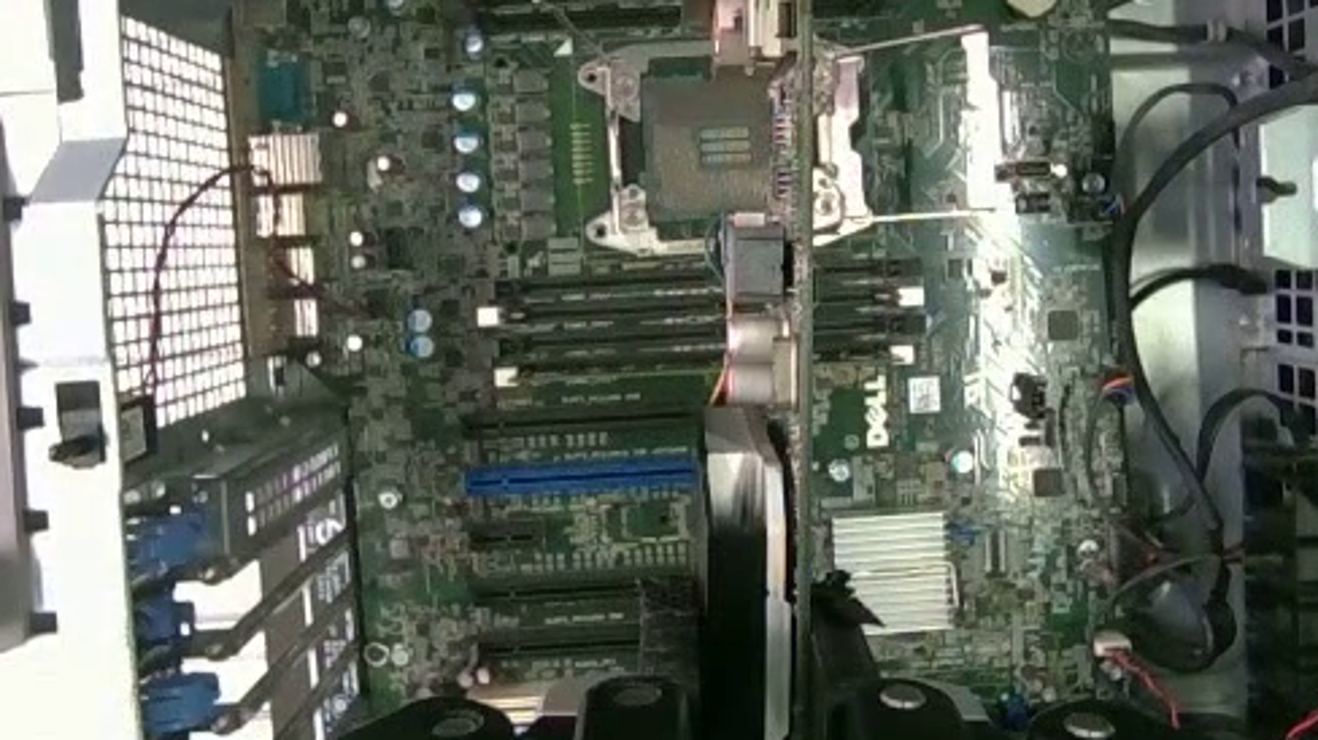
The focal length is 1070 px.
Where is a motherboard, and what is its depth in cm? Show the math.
Location: (517, 244)
Opposite edges: (270, 317), (1101, 290)
Apparent span = √((1101 − 270)² + (317 − 290)²) = 831 px
True span ≈ 29.8 cm
Depth = focal length × true span ÷ apparent span = 1070 × 29.8 ÷ 831 = 38.4 cm
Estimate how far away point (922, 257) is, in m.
0.39
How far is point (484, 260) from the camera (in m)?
0.38
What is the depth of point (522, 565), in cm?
38.9
